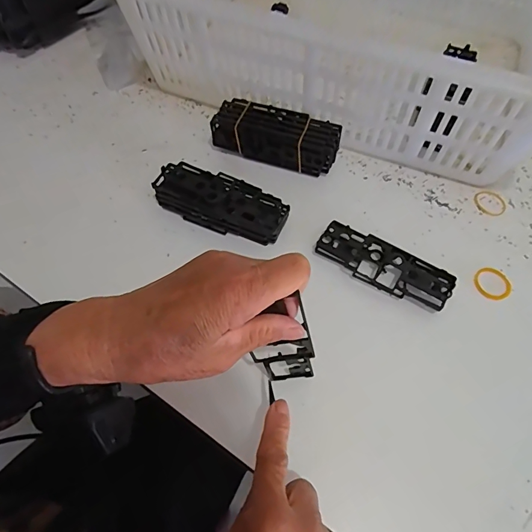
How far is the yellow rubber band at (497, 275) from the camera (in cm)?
37.0
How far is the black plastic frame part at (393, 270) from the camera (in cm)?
37.2
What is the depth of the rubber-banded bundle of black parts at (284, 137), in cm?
43.7
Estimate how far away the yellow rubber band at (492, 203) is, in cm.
41.7
